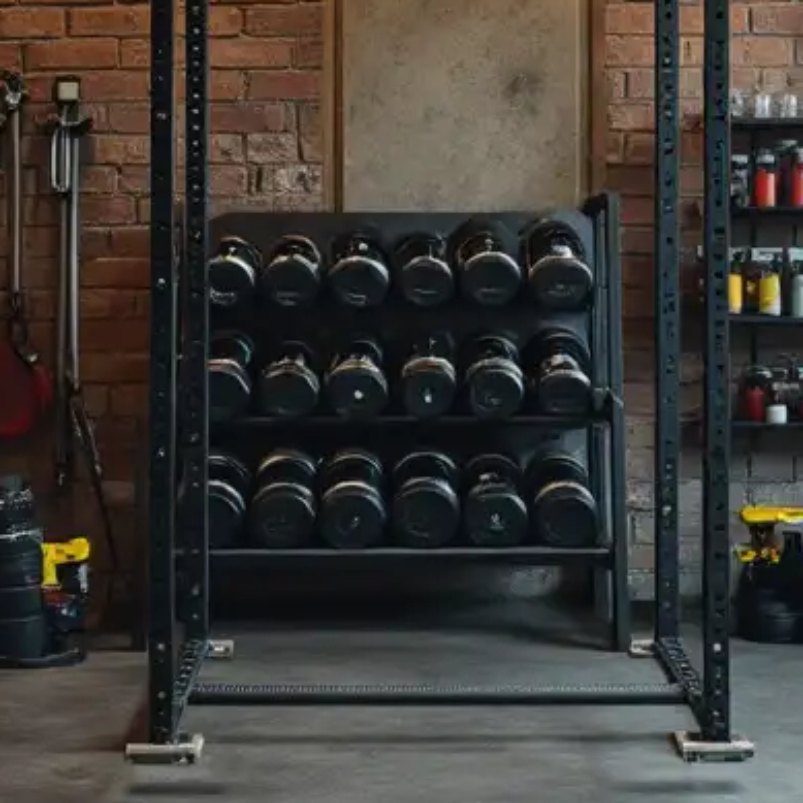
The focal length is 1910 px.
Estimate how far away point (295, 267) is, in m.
5.559
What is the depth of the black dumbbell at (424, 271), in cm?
551.6
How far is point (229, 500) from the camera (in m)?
5.379
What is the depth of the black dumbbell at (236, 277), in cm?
561.3
